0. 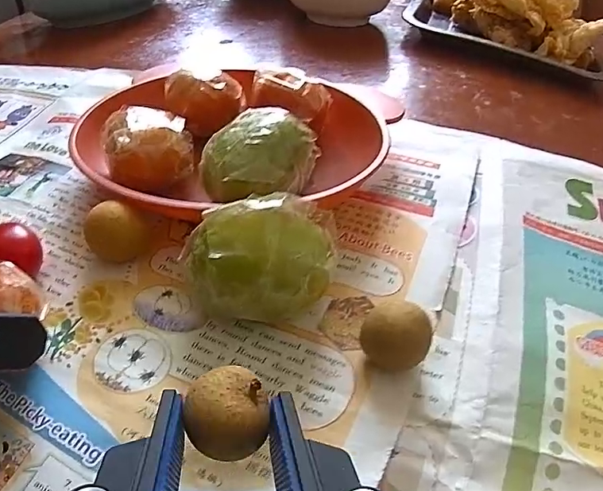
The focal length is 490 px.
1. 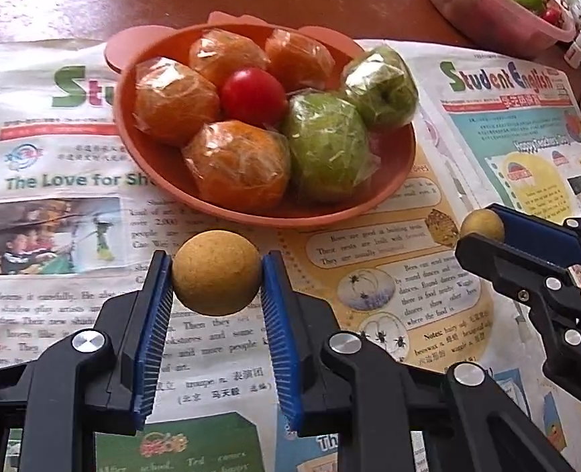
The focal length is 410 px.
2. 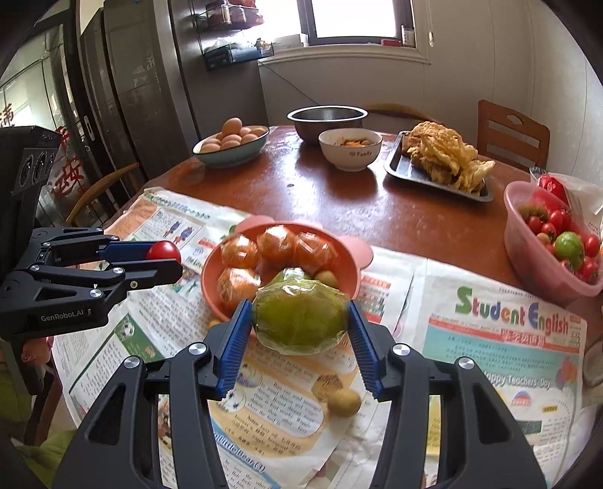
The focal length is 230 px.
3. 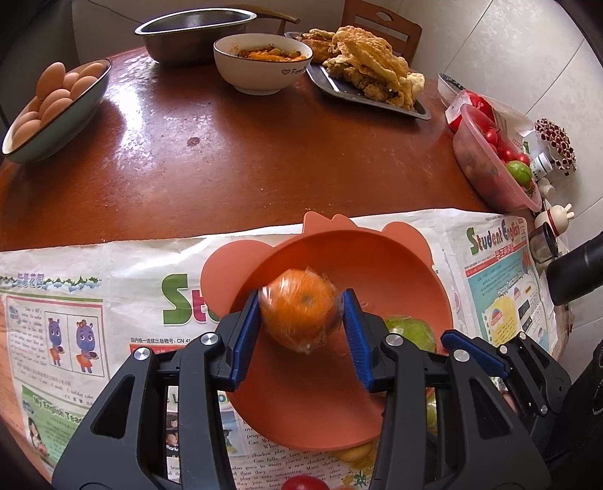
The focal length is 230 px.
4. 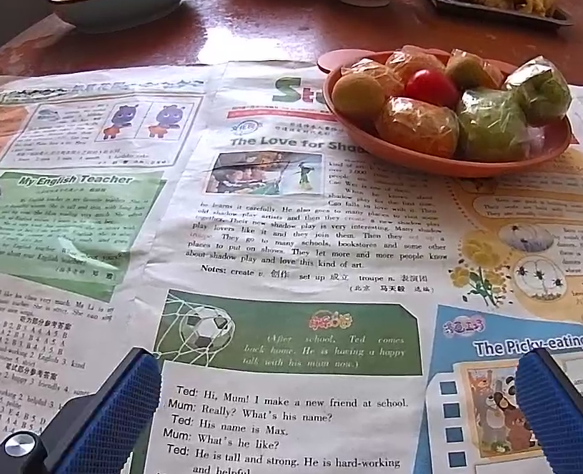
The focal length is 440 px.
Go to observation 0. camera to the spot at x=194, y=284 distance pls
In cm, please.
15.9
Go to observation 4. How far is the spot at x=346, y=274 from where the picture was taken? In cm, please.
19.2
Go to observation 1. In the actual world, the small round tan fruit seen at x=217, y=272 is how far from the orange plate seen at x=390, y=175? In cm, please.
12.2
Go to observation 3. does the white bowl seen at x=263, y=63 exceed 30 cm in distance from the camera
no
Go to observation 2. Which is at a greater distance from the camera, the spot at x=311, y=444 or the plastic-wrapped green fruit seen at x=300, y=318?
spot at x=311, y=444
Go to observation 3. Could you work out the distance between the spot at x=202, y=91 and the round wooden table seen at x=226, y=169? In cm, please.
13.9
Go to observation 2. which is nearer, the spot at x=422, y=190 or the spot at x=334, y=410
spot at x=334, y=410
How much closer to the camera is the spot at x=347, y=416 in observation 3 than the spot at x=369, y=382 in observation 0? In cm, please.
4.5
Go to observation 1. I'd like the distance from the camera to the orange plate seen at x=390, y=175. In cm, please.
20.4
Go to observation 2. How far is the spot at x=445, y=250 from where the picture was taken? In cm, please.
24.2
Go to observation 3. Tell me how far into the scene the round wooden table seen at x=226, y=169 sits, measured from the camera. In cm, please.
17.8
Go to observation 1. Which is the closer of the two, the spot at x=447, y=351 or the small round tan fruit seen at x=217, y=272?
small round tan fruit seen at x=217, y=272
